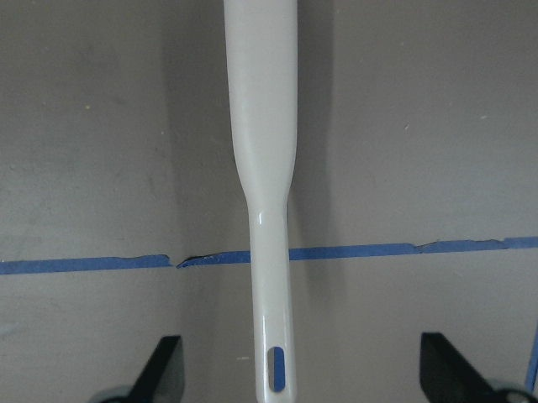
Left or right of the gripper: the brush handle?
left
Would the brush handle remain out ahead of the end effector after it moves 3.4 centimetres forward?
yes
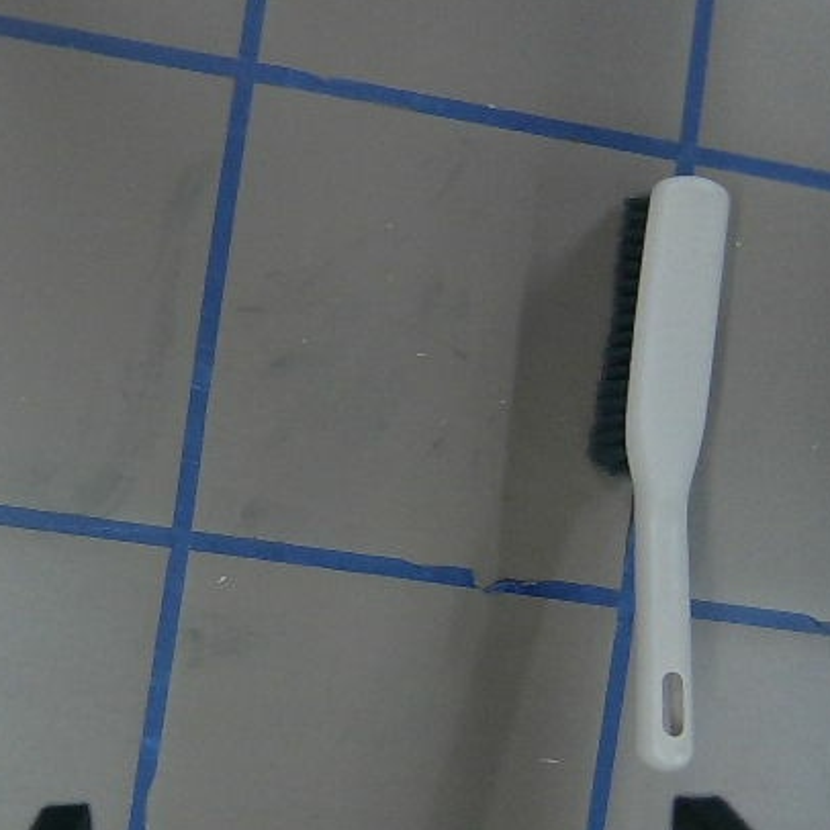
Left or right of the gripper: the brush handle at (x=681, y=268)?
right
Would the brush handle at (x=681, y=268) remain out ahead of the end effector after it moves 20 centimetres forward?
yes
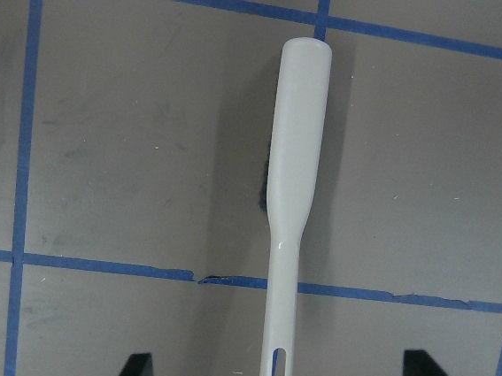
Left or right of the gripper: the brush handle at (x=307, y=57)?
right
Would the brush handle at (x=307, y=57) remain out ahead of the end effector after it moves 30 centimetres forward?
no
